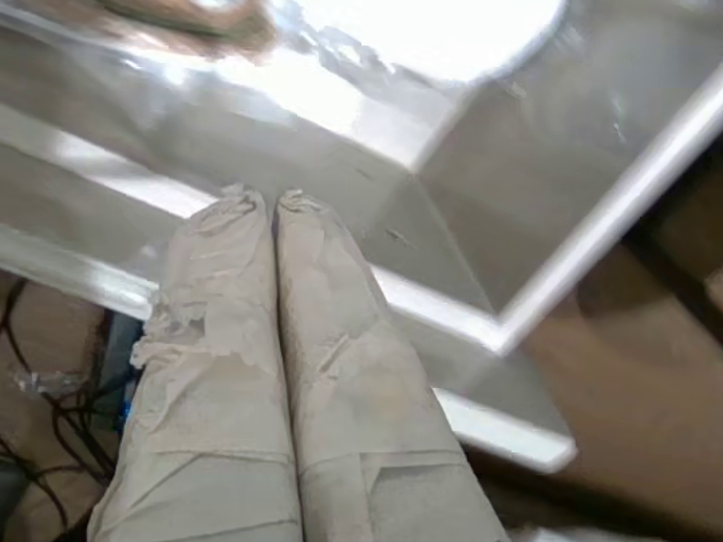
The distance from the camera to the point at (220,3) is 35.7 centimeters.
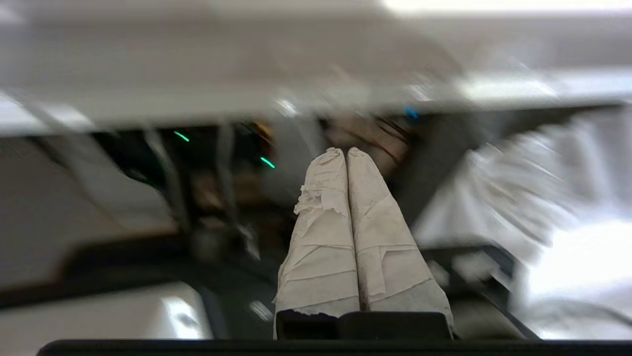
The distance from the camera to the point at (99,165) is 66.5 centimeters.
